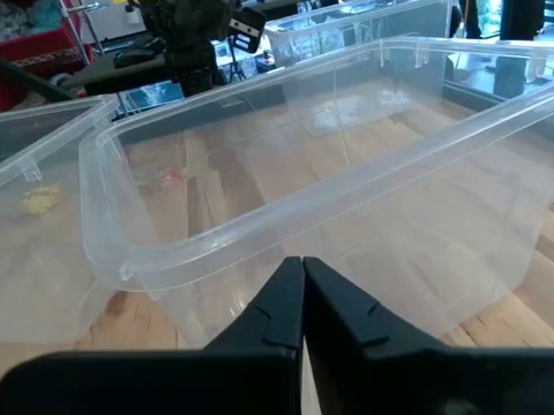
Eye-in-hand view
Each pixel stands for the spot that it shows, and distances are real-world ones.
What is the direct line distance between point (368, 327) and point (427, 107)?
26.2 cm.
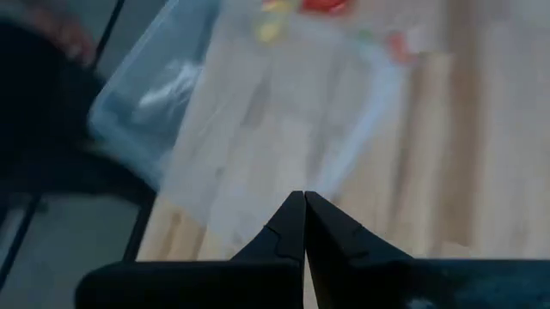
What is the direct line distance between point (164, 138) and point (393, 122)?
33.4 cm.
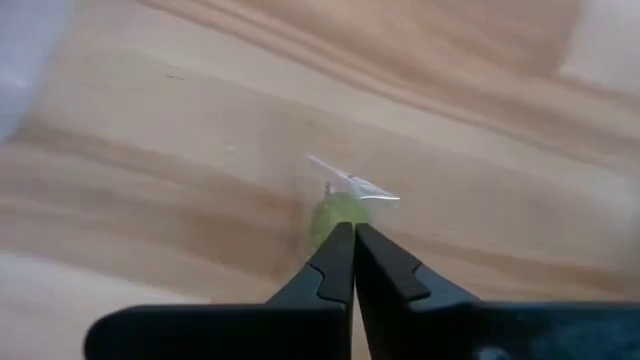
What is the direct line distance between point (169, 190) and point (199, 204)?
1.3 cm.
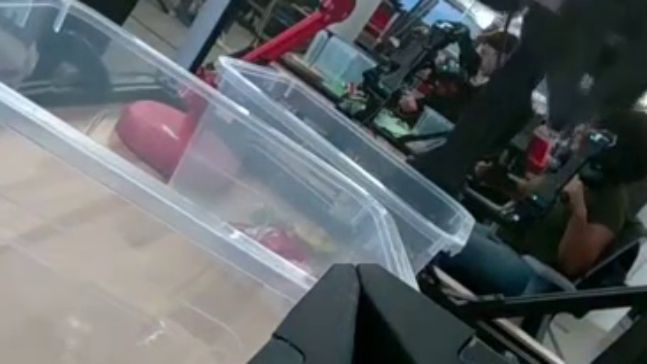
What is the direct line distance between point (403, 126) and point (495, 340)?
136.2 cm.
